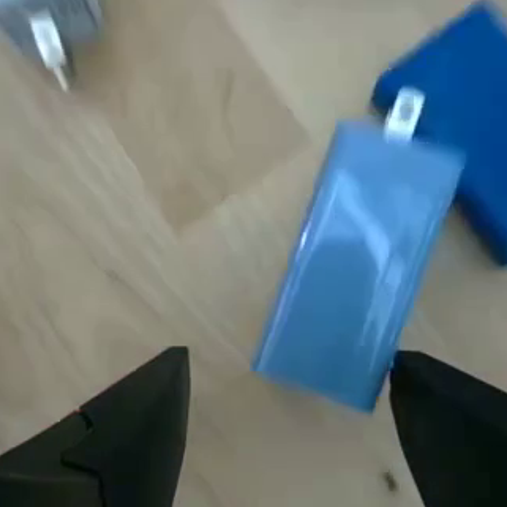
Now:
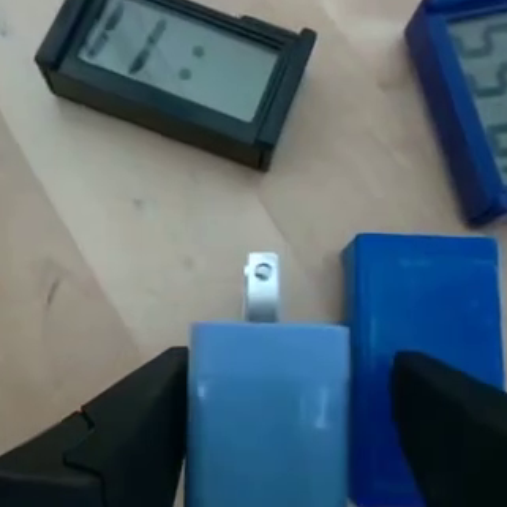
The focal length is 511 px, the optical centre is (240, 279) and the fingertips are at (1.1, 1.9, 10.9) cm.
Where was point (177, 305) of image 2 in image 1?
[336, 101]
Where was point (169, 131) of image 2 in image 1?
out of view
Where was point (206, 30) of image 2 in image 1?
out of view
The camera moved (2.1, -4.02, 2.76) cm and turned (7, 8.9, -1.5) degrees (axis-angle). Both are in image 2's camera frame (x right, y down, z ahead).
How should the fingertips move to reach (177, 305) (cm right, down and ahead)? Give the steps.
Match in image 1: (336, 101)
Lens distortion: small
With the camera's turn undone = (336, 101) rotated by (-7, -8.9, 1.5) degrees = (257, 172)
Disparity in y = 172 - 305 = -133 px
Pixels from centre = 172 - 279 = -107 px
Depth = (focal length · move down - pixels from centre · move ahead) / disparity = (511 · (-4.02) - (-107) · 2.76) / (-133) = (-2054.22 - (-295.32)) / (-133) = -1758.9 / (-133) = 13.2 cm
Right of the camera = (x - centre x) · depth / focal length = (177 - 240) · 13.2 / 511 = -1.6 cm
Down from the camera = (y - centre y) · depth / focal length = (305 - 279) · 13.2 / 511 = 0.7 cm
From the fingertips = (right, down, depth) - fingertips = (-1.6, 0.7, 13.2) - (1.1, 1.9, 10.9) = (-2.7, -1.2, 2.3) cm
Between the fingers? no
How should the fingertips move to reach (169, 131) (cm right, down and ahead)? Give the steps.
Match in image 1: out of view, so can't triangulate
Depth by eye ≈ 12.8 cm
Right of the camera = (x - centre x) · depth / focal length = (169 - 240) · 12.8 / 511 = -1.8 cm
Down from the camera = (y - centre y) · depth / focal length = (131 - 279) · 12.8 / 511 = -3.7 cm
From the fingertips = (right, down, depth) - fingertips = (-1.8, -3.7, 12.8) - (1.1, 1.9, 10.9) = (-2.9, -5.6, 1.9) cm
Between the fingers? no
